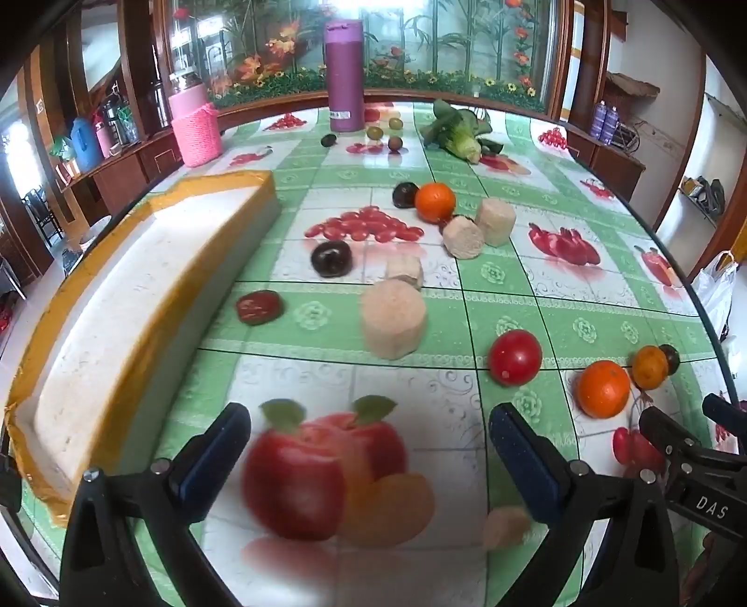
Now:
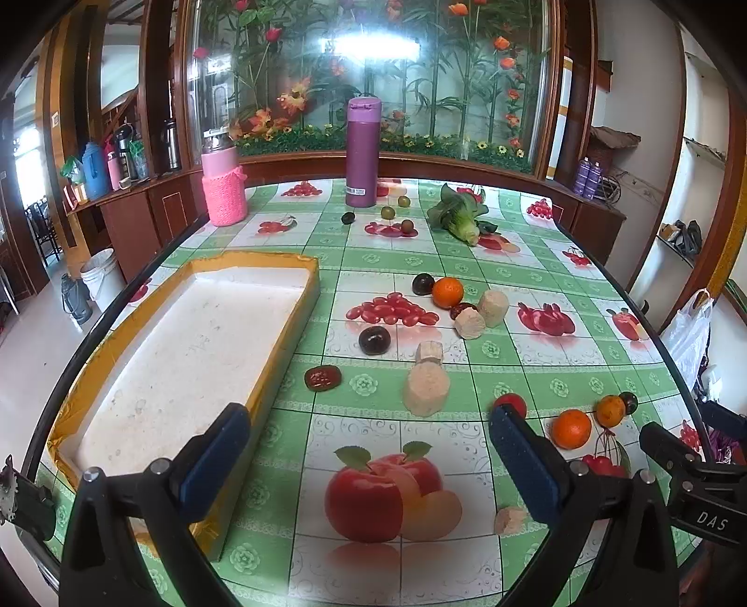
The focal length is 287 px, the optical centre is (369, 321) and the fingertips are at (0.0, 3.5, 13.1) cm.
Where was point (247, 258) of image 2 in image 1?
[201, 185]
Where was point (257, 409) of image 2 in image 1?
[158, 345]
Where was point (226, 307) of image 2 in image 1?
[177, 241]
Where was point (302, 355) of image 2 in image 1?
[244, 283]
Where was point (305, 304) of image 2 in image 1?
[249, 220]
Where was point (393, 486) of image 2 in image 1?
[334, 462]
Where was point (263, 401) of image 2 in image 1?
[170, 336]
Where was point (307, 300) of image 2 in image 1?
[255, 216]
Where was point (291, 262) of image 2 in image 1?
[245, 180]
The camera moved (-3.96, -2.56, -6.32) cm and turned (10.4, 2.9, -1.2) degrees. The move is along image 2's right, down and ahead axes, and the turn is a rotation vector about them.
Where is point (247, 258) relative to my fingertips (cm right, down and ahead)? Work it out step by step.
In image 1: (201, 185)
Lens distortion: too large to triangulate
Depth by eye ≈ 30.5 cm
Right of the camera ≈ -14.0 cm
Down from the camera ≈ -7.2 cm
From the fingertips = (right, down, depth) - fingertips = (-14.0, -7.2, 30.5) - (0.0, 3.5, 13.1) = (-14.0, -10.7, 17.4) cm
Between the fingers? no
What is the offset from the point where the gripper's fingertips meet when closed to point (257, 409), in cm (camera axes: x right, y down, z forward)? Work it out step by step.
In image 1: (158, 345)
Lens distortion: too large to triangulate
Depth by eye ≈ 16.4 cm
Right of the camera ≈ -6.9 cm
Down from the camera ≈ 5.5 cm
From the fingertips = (right, down, depth) - fingertips = (-6.9, 5.5, 16.4) - (0.0, 3.5, 13.1) = (-6.9, 2.0, 3.3) cm
Between the fingers? no
